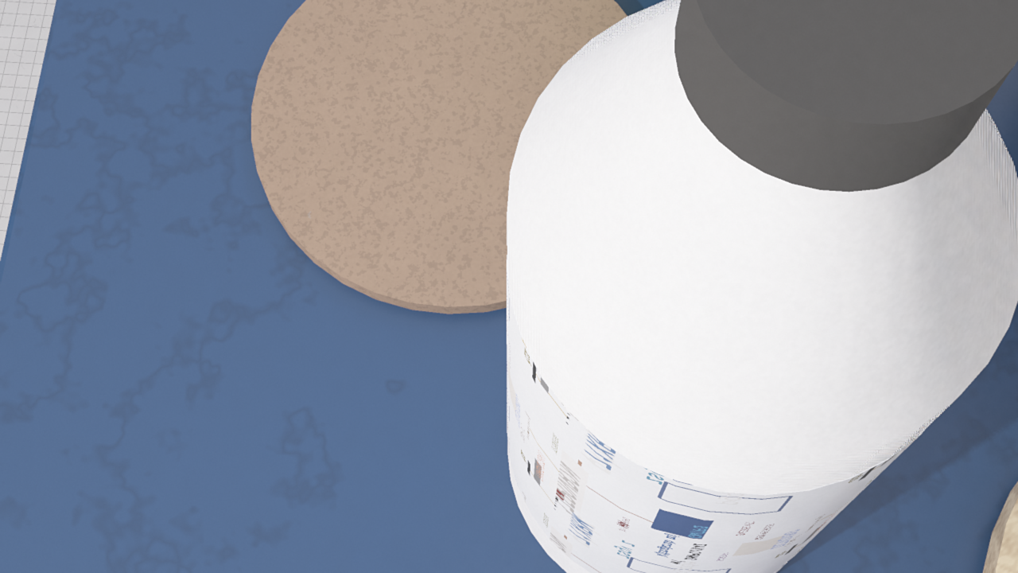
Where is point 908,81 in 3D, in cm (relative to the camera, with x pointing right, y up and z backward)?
(3.3, 1.7, -11.6)

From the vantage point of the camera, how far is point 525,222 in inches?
6.36

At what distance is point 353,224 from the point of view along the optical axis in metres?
0.284

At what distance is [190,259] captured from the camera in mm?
286

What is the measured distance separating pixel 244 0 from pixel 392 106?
4.5 centimetres

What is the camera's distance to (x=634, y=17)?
0.169 meters

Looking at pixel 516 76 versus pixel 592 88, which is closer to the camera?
pixel 592 88

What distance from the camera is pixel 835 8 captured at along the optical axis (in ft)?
0.389

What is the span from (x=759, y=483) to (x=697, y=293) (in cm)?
3.3

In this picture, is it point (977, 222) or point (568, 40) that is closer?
point (977, 222)

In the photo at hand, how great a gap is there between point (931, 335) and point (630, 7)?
17.4 centimetres

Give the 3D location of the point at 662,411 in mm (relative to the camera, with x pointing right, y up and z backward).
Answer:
(17, -14, -154)

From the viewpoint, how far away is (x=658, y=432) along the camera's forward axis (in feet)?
0.512

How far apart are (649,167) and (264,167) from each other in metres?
0.162

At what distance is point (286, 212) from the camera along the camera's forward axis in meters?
0.285

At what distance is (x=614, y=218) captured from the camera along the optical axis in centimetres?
14.7

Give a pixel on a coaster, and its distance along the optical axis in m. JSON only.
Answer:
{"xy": [409, 136], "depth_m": 0.292}

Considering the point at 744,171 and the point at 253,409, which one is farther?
the point at 253,409
